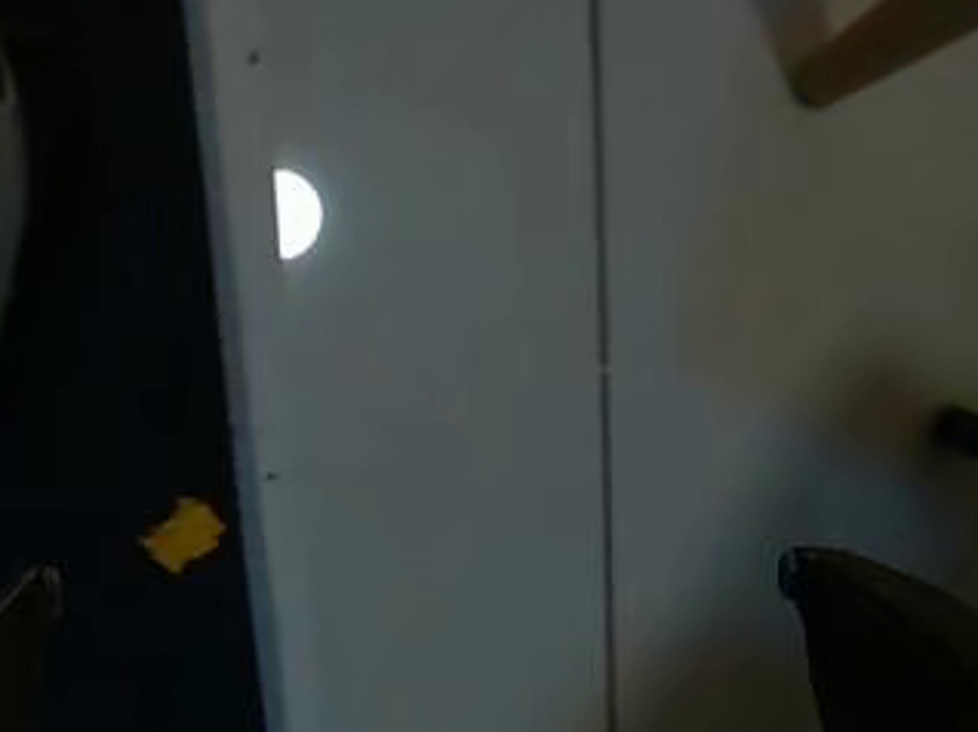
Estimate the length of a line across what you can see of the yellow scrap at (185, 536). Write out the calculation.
Physical span ≈ 3.9 cm
Edges: (159, 563), (213, 509)
Apparent span = sqrt((213 - 159)^2 + (563 - 509)^2) = 76 px
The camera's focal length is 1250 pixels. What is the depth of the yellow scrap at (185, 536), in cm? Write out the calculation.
Depth = focal length * physical span / apparent span = 1250 * 3.9 / 76 = 64.1 cm
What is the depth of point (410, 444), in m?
0.66
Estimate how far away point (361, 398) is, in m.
0.65
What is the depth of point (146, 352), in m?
0.62
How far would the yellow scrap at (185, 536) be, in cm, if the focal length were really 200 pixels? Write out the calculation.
Depth = focal length * physical span / apparent span = 200 * 3.9 / 76 = 10.3 cm
